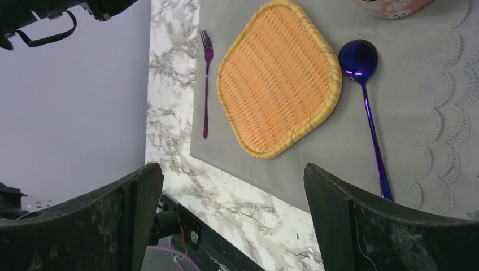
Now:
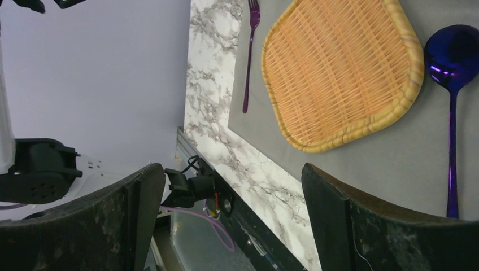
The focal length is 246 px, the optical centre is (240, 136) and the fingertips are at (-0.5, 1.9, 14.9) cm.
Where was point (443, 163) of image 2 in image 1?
[368, 142]
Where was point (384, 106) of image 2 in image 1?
[319, 105]
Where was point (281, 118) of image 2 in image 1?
[238, 133]
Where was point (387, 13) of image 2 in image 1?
[309, 35]
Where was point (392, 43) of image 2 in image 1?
[317, 56]
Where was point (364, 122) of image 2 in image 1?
[307, 120]
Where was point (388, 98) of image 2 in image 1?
[321, 98]
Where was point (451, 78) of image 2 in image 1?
[360, 75]
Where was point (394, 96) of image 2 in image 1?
[325, 95]
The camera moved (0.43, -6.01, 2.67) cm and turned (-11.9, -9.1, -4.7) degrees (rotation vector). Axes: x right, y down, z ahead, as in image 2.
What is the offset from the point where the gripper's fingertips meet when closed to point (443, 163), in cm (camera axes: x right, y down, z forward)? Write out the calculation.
In image 1: (368, 142)
Lens distortion: small
Without the rotation = (368, 142) rotated by (11.9, 9.1, 4.7) degrees = (426, 102)
Shift in y = 102 - 163 = -61 px
Pixels from centre = 102 - 136 = -34 px
Depth = (focal length * move down - pixels from centre * move ahead) / shift = (246 * (-6.01) - (-34) * 2.67) / (-61) = (-1478.46 - (-90.78)) / (-61) = -1387.68 / (-61) = 22.7 cm
Right of the camera ~ 18.9 cm
Down from the camera ~ 2.5 cm
Offset = (right, down, depth) - fingertips = (18.9, 2.5, 22.7) - (-0.5, 1.9, 14.9) = (19.4, 0.6, 7.8) cm
Would the fingertips close on that exact spot? no
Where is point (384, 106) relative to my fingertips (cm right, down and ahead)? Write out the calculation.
In image 1: (319, 105)
Lens distortion: small
Without the rotation = (319, 105) rotated by (11.9, 9.1, 4.7) degrees = (375, 56)
Shift in y = 56 - 106 = -50 px
Pixels from centre = 56 - 136 = -80 px
Depth = (focal length * move down - pixels from centre * move ahead) / shift = (246 * (-6.01) - (-80) * 2.67) / (-50) = (-1478.46 - (-213.6)) / (-50) = -1264.86 / (-50) = 25.3 cm
Right of the camera = (x - centre x) * depth / focal length = (384 - 240) * 25.3 / 246 = 14.8 cm
Down from the camera = (y - centre y) * depth / focal length = (106 - 136) * 25.3 / 246 = -3.1 cm
Offset = (right, down, depth) - fingertips = (14.8, -3.1, 25.3) - (-0.5, 1.9, 14.9) = (15.3, -5.0, 10.4) cm
Would the fingertips close on that exact spot? no
